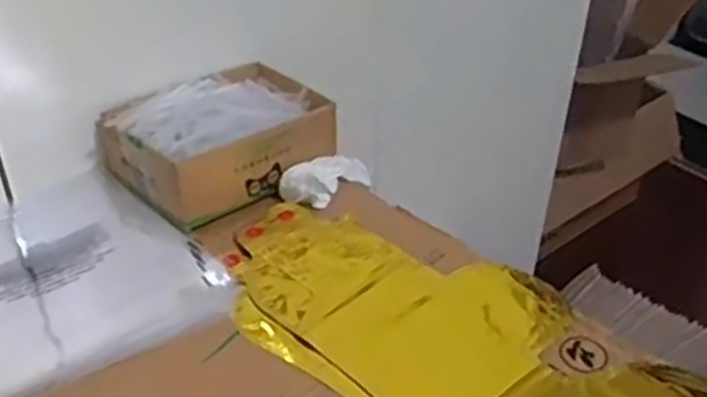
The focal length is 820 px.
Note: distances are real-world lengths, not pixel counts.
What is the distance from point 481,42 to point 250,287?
3.013 feet

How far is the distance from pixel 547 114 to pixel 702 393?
980 mm

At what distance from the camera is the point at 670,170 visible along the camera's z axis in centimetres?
200.9

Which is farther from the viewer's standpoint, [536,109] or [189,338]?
[536,109]

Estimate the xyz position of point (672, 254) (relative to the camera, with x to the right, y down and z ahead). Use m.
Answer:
(0.809, 0.142, 2.028)

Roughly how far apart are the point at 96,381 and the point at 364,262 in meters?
0.237

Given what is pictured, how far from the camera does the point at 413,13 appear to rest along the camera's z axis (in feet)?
4.904

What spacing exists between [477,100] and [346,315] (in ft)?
3.226

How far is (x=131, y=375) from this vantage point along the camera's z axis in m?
0.602

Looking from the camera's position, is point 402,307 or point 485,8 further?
point 485,8

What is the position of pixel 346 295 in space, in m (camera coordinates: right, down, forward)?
(-0.006, 0.081, 0.685)

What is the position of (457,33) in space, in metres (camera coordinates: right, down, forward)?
(0.189, -0.295, 1.490)

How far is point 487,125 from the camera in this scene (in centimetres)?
161.0

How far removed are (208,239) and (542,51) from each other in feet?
2.905

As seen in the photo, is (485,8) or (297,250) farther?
(485,8)

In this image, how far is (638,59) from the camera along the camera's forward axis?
5.826 ft

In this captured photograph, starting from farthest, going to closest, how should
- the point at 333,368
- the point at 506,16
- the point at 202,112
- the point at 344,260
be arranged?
the point at 506,16, the point at 202,112, the point at 344,260, the point at 333,368

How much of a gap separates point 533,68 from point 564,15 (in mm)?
144

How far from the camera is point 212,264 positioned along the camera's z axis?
70.6 centimetres

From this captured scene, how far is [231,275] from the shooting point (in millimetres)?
694

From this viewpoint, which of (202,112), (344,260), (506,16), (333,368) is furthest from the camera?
(506,16)

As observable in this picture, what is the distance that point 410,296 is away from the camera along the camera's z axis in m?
0.677

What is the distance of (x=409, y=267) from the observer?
2.293 ft
